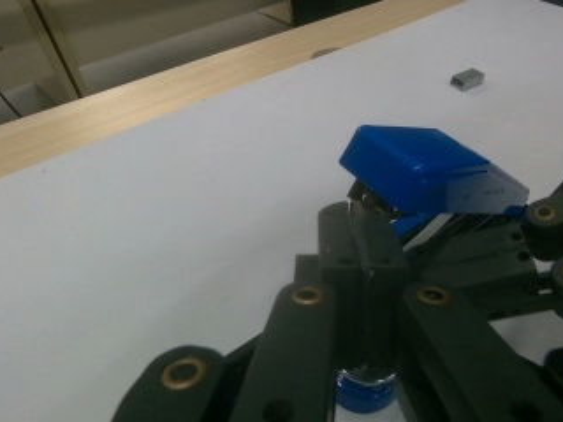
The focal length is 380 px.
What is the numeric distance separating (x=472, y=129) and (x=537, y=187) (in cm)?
6.0

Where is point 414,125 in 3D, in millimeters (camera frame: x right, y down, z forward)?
(90, -58, 252)

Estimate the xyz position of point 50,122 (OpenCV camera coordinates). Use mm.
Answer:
(-179, -69, 307)

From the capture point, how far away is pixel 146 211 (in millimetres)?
207

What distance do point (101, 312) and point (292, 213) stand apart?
0.10 meters

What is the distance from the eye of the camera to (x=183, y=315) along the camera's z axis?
0.17 meters

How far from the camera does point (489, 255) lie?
3.71 inches

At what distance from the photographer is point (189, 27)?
1.39 meters

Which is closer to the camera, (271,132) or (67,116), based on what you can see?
(271,132)

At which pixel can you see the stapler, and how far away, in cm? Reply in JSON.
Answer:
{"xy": [430, 173], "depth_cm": 8.6}

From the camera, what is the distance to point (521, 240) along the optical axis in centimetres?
9.3

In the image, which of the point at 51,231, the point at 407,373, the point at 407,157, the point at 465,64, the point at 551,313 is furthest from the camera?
the point at 465,64

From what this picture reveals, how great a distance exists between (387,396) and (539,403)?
103 millimetres

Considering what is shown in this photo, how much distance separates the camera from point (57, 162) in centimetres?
23.8

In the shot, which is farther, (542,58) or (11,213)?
(542,58)

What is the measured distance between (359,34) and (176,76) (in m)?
0.20

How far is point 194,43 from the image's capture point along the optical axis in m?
1.42

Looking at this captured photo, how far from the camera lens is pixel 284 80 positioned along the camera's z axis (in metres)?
0.30
